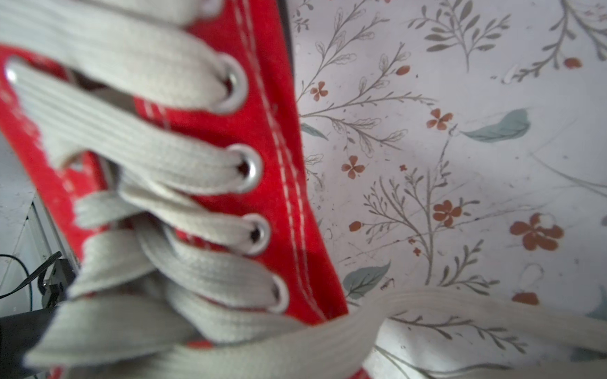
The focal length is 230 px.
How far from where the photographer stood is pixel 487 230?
119mm

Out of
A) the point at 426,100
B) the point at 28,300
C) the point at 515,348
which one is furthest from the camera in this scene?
the point at 28,300

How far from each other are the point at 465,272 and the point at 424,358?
47mm

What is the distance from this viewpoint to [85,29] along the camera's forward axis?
0.041m

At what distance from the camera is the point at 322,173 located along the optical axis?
165 mm

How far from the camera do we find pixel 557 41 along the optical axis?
4.63 inches

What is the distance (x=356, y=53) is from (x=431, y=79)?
0.179 ft

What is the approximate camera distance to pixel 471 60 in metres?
0.133

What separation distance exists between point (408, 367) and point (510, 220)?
0.286ft

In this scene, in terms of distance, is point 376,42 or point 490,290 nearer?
point 490,290

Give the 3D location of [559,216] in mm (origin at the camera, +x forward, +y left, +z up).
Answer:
(108, -116, -11)

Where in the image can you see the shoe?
[219,129]

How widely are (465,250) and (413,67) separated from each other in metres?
0.104

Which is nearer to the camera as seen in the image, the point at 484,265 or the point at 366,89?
the point at 484,265

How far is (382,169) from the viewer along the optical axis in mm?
147

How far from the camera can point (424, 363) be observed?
0.402ft

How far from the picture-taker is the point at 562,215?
108 mm

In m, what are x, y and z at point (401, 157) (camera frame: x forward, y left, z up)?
(0.143, -0.059, 0.018)
